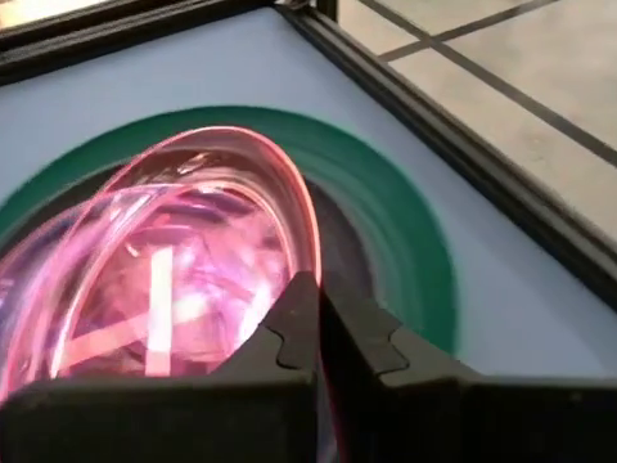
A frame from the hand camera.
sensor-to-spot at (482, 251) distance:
10.2 inches
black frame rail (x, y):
(494, 188)
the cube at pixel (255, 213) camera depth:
Not in this picture
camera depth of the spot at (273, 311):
3.2 inches
